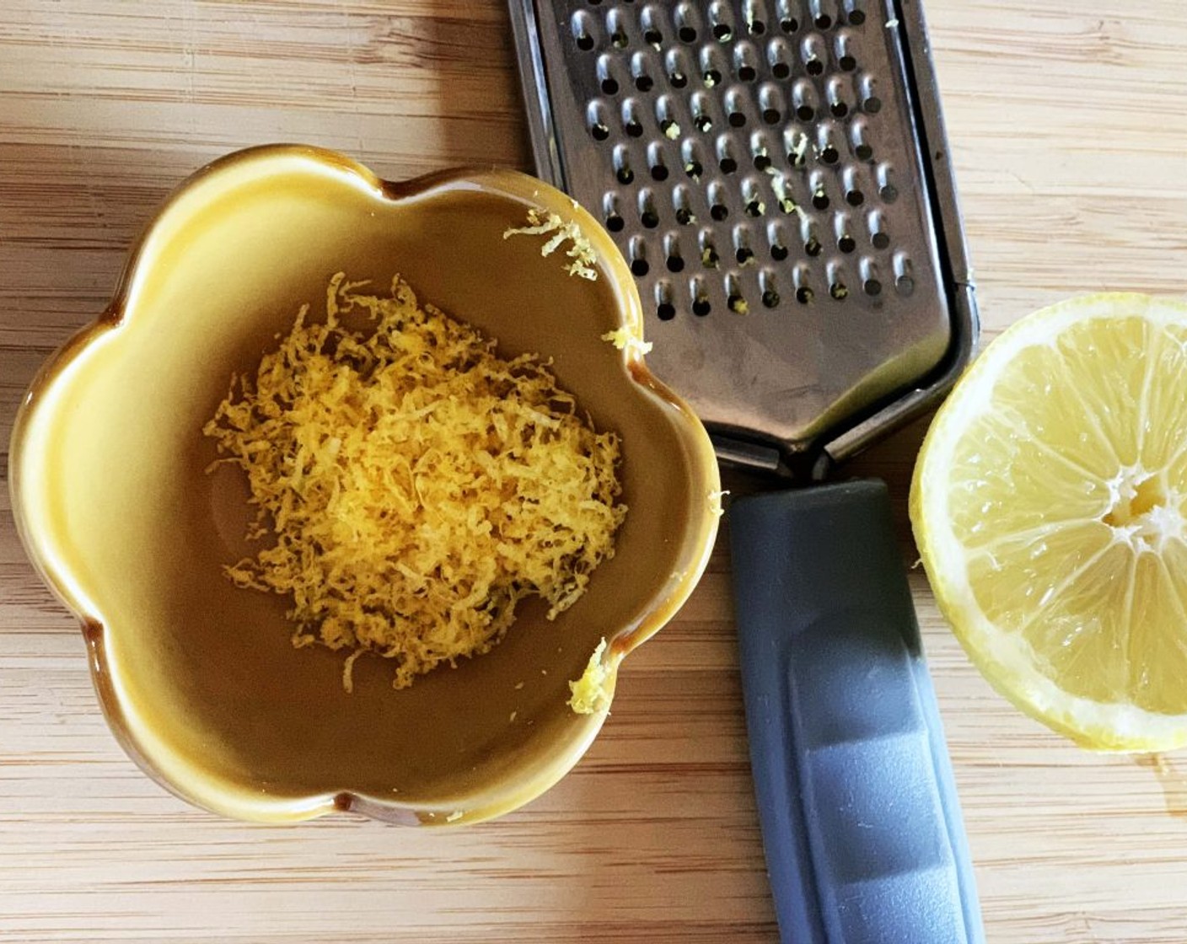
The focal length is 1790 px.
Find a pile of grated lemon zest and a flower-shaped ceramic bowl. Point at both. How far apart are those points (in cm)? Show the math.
Pile of grated lemon zest: pixel (413, 484), depth ≈ 24.1 cm
Flower-shaped ceramic bowl: pixel (191, 522), depth ≈ 24.5 cm
Offset across the image ≈ 3.1 cm
Depth offset = 24.5 - 24.1 = 0.4 cm
Straight-line distance = √(offset across the image² + depth offset²) = √(3.1² + 0.4²) = 3.1 cm
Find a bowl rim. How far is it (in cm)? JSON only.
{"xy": [121, 316], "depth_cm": 22.1}
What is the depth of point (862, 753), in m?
0.25
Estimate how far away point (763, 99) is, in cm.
25.4
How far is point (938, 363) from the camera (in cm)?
25.8
